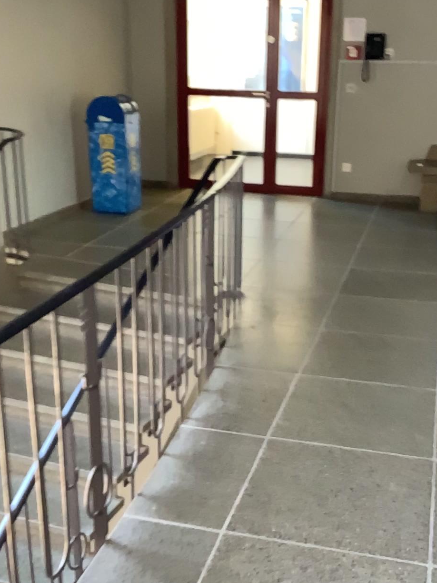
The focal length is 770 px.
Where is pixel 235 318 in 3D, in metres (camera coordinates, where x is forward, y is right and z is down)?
(4.67, 0.11, 0.16)

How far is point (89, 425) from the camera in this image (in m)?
2.70

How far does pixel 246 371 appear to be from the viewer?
152 inches

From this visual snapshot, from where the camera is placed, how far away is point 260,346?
4.20 metres

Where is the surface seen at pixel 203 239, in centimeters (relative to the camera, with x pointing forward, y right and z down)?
(404, -8, -27)

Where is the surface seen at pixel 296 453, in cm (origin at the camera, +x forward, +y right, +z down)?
(309, 32, 66)

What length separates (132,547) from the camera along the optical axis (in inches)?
99.4

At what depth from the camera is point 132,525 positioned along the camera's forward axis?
264 cm

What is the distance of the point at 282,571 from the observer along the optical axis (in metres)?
2.39

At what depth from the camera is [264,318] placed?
465 centimetres

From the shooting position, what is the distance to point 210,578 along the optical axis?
2365mm

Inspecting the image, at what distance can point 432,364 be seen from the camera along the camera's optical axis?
12.9 feet
